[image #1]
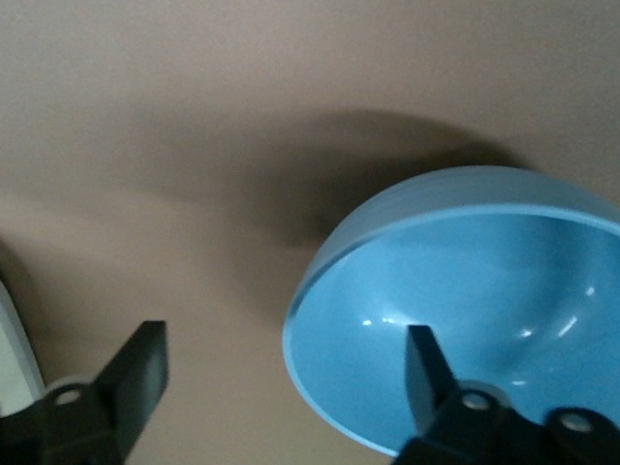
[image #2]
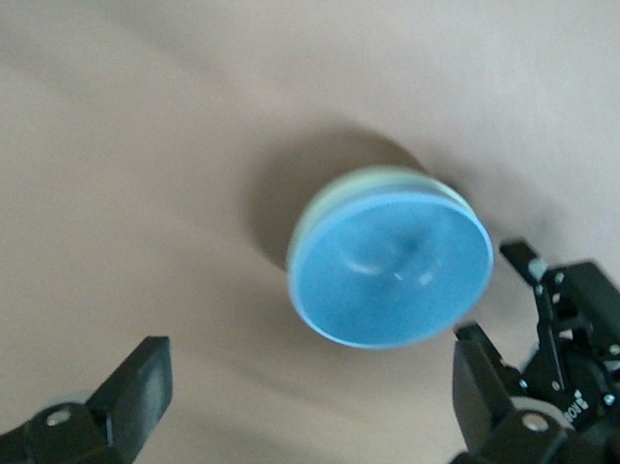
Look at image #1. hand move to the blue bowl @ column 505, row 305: Right by 9.1 centimeters, up by 0.1 centimeters, forward by 4.7 centimeters
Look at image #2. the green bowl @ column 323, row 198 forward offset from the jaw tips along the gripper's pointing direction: 16.9 centimeters
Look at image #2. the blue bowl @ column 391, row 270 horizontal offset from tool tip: Right by 4.7 centimeters
